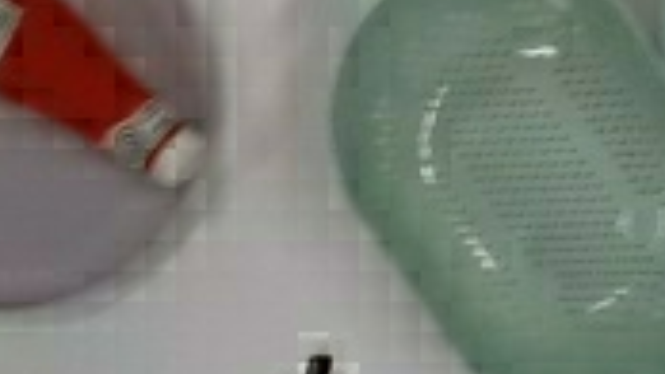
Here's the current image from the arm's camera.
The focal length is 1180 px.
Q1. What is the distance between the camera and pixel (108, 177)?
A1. 0.612 m

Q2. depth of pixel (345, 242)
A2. 0.616 m

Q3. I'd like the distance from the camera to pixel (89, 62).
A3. 0.579 m

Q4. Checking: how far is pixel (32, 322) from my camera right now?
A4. 0.626 m

